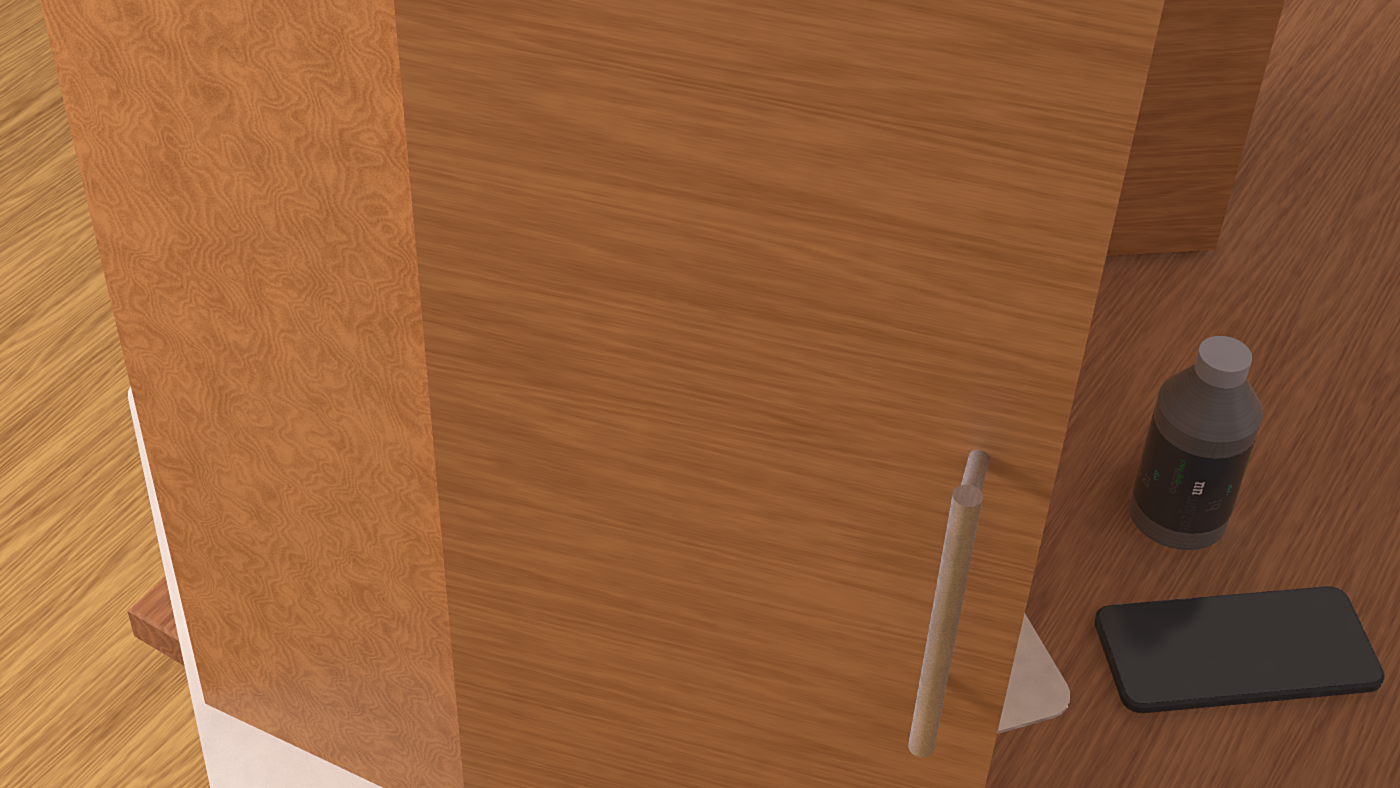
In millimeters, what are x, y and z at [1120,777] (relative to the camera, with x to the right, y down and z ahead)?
(230, 209, 1089)

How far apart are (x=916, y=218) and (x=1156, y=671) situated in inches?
21.10

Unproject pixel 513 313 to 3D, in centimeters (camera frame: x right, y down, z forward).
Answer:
(-7.1, -3.1, 76.4)

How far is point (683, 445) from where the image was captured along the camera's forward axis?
787 mm

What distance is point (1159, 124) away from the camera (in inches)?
51.90

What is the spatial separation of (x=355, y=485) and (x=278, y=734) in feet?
0.817

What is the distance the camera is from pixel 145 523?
230.4 cm

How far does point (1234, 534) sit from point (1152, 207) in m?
0.261

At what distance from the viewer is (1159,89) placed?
1298 millimetres

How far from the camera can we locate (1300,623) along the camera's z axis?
1.160 m

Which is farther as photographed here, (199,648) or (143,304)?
(199,648)

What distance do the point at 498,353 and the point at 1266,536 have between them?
24.36 inches

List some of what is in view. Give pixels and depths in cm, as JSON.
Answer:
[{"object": "phone", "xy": [1237, 649], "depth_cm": 114.5}]

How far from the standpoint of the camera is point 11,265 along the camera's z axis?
2.617 meters

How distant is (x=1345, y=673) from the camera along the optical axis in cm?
113.5

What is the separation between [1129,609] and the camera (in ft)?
3.818

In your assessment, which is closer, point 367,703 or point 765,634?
point 765,634

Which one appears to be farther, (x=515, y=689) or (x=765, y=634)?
(x=515, y=689)
